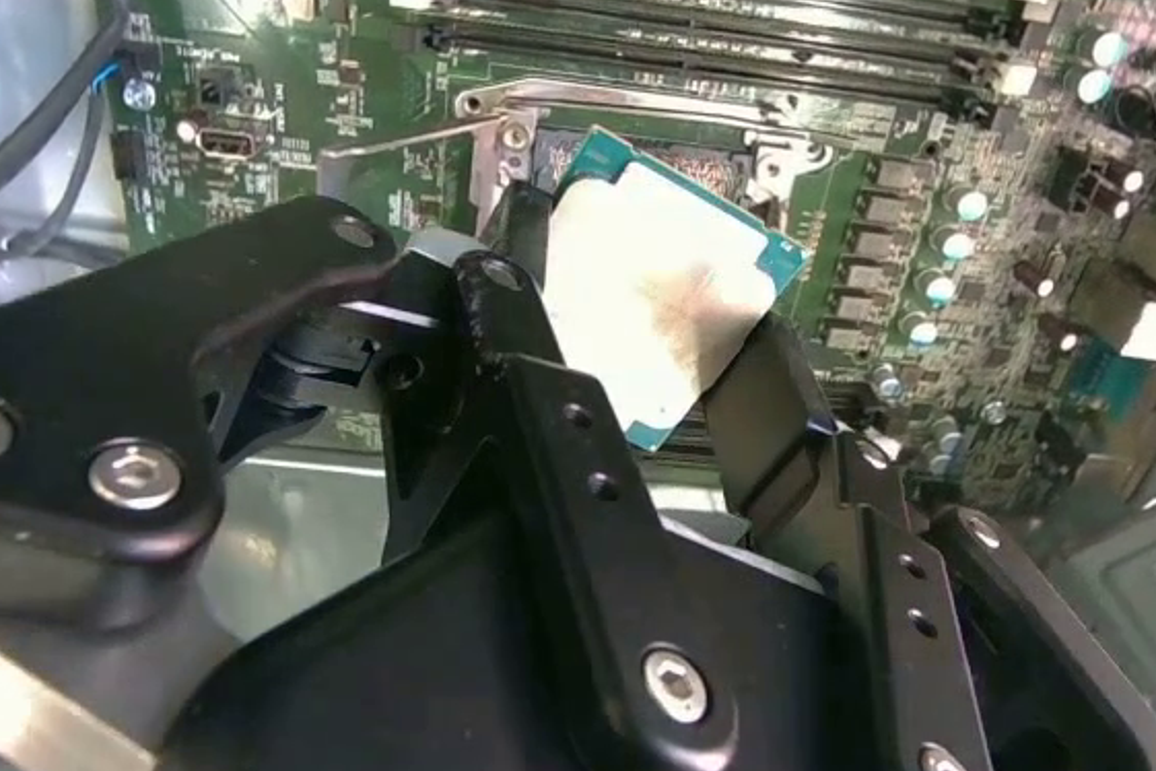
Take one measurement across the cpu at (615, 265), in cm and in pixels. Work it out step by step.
Real size: about 4.3 cm
Edge pixels: (550, 213), (732, 358)
Size in the image = sqrt((732 - 550)^2 + (358 - 213)^2) = 233 px
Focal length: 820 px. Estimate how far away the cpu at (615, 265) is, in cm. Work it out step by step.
Distance from the camera = focal length * real size / size in the image = 820 * 4.3 / 233 = 15.1 cm
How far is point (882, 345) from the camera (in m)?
0.257
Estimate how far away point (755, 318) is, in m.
0.148
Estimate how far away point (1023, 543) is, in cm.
28.7
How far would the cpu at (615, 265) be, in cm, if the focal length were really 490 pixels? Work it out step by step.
Distance from the camera = focal length * real size / size in the image = 490 * 4.3 / 233 = 9.0 cm
